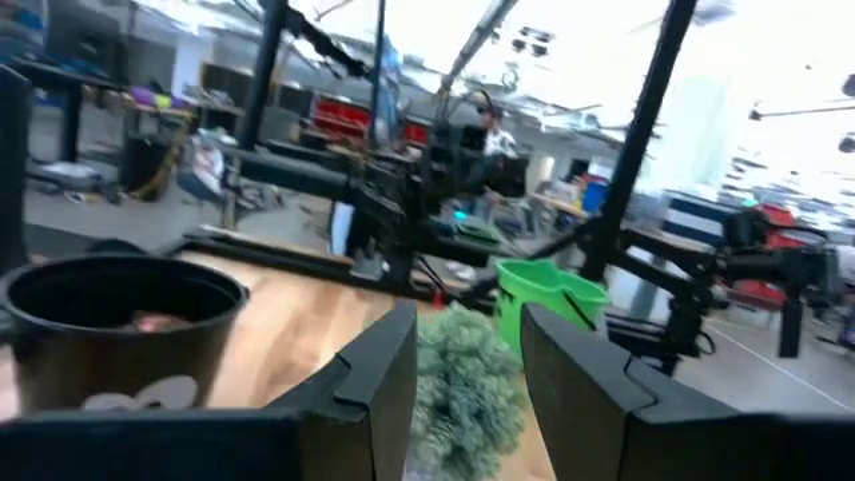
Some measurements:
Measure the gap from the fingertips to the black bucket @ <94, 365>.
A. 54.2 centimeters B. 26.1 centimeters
B.
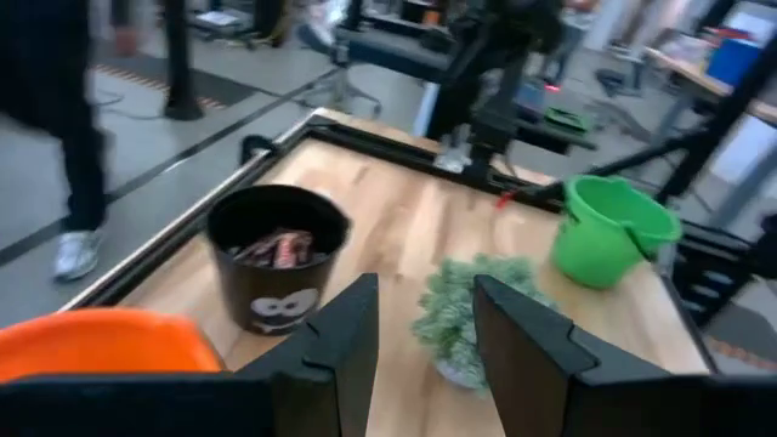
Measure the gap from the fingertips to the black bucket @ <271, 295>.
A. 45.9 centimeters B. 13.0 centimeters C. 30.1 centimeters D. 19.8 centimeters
C.
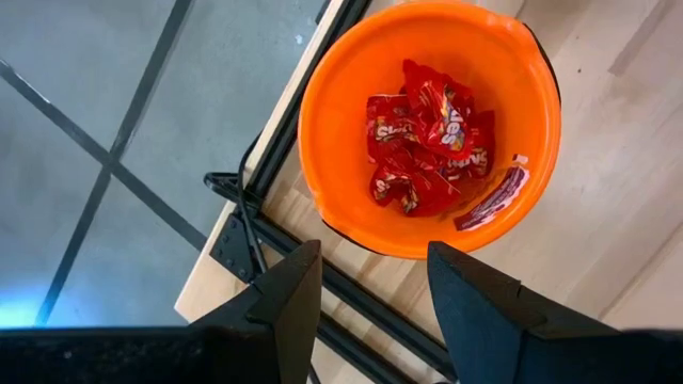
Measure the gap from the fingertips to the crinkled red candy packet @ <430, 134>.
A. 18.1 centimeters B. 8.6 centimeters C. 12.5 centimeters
A.
